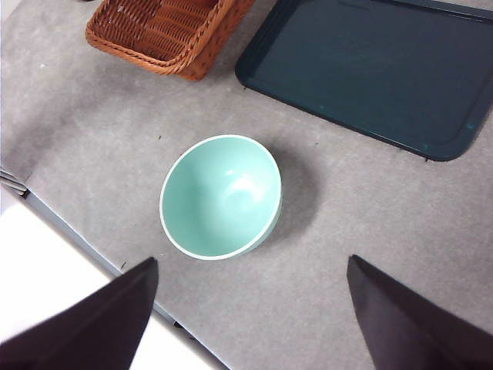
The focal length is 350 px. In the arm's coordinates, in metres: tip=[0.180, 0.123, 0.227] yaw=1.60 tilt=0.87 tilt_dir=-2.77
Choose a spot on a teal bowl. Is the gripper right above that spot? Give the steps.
Teal bowl: pixel (219, 196)
Spot straight below the gripper: (340, 314)
Error right in the picture ≈ -0.110 m
Error up in the picture ≈ 0.117 m
Picture right, in the arm's axes = (cos(yaw), sin(yaw)) = (cos(1.60), sin(1.60)) = (-0.029, 1.000)
Picture up, in the arm's axes = (-sin(yaw), cos(yaw)) = (-1.000, -0.029)
Move = error right × picture right + error up × picture up = -0.110 × (-0.029, 1.000) + 0.117 × (-1.000, -0.029) = (-0.114, -0.113) m
Goal = tip + move = (0.180, 0.123) + (-0.114, -0.113) = (0.066, 0.010) m
Distance to move = √((-0.114)² + (-0.113)²) = 0.161 m
Lined up (within 0.02 m)? 0.161 ≥ 0.02, so no
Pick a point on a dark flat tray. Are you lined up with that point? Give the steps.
Dark flat tray: pixel (370, 70)
Spot straight below the gripper: (340, 314)
Error right in the picture ≈ 0.057 m
Error up in the picture ≈ 0.236 m
Picture right, in the arm's axes = (cos(yaw), sin(yaw)) = (cos(1.60), sin(1.60)) = (-0.029, 1.000)
Picture up, in the arm's axes = (-sin(yaw), cos(yaw)) = (-1.000, -0.029)
Move = error right × picture right + error up × picture up = 0.057 × (-0.029, 1.000) + 0.236 × (-1.000, -0.029) = (-0.238, 0.050) m
Goal = tip + move = (0.180, 0.123) + (-0.238, 0.050) = (-0.058, 0.173) m
Distance to move = √((-0.238)² + 0.050²) = 0.243 m
Lined up (within 0.02 m)? 0.243 ≥ 0.02, so no
